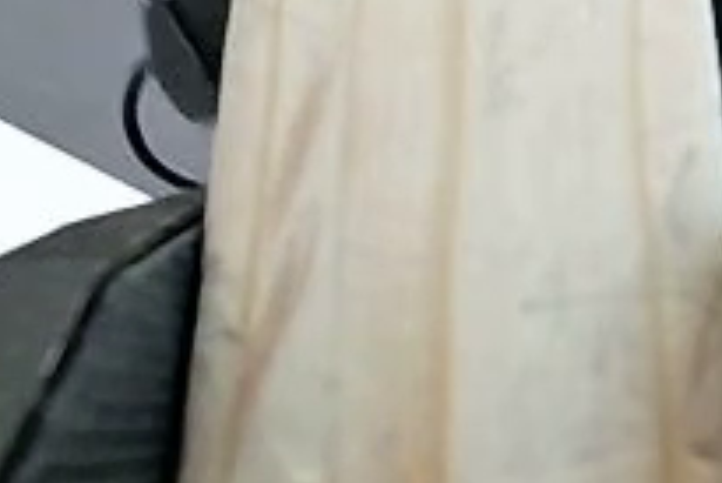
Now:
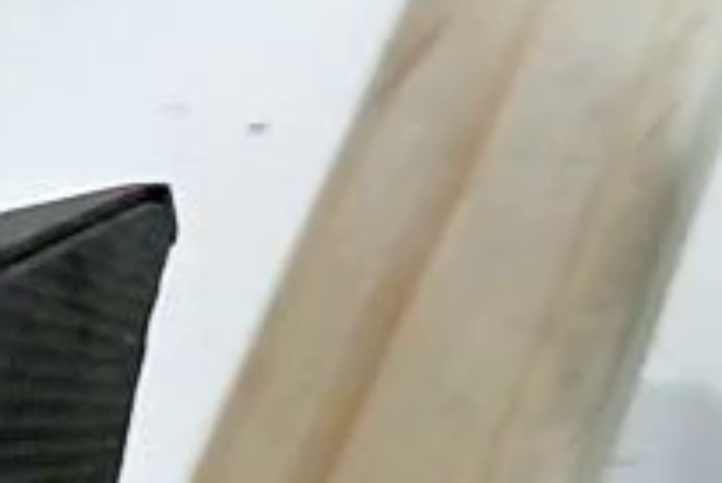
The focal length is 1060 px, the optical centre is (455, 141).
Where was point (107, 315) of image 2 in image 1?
on the gripper
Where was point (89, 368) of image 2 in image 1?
on the gripper
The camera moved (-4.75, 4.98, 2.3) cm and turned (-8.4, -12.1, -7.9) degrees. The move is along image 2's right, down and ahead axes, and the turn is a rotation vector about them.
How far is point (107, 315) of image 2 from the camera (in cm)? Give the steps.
Match in image 1: it moves with the camera, so can't triangulate
Depth ≈ 8.7 cm
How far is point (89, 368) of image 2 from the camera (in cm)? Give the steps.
Match in image 1: it moves with the camera, so can't triangulate
Depth ≈ 8.4 cm
